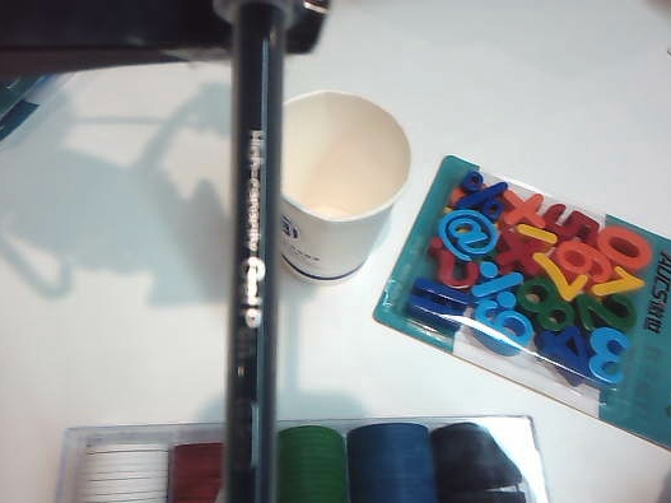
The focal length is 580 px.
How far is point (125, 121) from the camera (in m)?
0.38
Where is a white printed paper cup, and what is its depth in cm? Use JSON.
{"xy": [339, 185], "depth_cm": 33.0}
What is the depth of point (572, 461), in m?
0.29
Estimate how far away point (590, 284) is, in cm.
32.6
